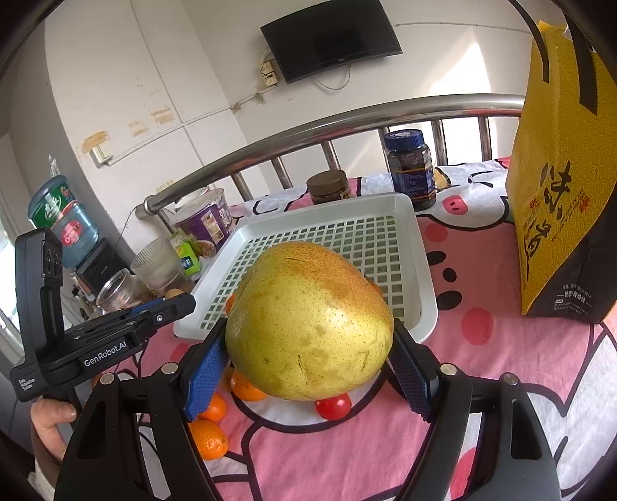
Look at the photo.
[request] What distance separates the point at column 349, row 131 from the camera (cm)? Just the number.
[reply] 48.4
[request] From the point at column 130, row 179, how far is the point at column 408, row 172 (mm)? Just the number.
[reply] 1042
